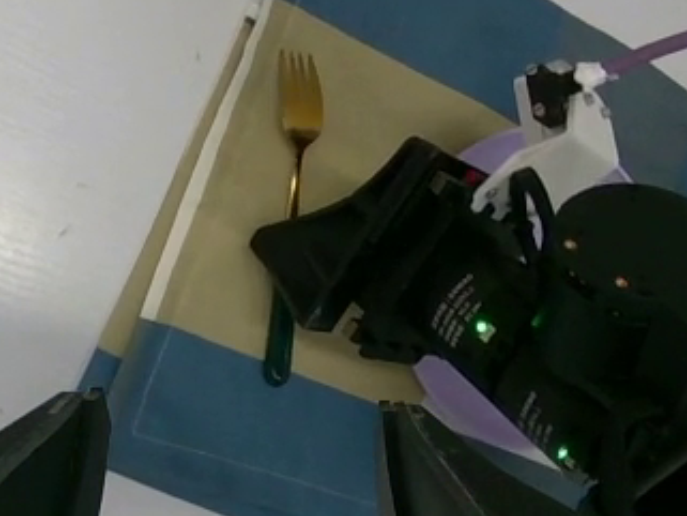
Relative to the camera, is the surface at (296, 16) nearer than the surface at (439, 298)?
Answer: no
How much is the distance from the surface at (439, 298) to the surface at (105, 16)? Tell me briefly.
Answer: Measured point to point, the surface at (439, 298) and the surface at (105, 16) are 23.0 centimeters apart.
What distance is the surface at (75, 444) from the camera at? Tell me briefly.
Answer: Measured from the camera, the surface at (75, 444) is 13.4 centimeters away.
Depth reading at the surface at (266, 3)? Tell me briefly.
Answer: The distance between the lens and the surface at (266, 3) is 47.6 centimeters.
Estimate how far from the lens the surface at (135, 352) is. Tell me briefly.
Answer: Seen from the camera, the surface at (135, 352) lies at a depth of 44.2 centimeters.
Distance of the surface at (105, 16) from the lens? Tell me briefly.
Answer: The surface at (105, 16) lies at roughly 44.1 centimeters from the camera.
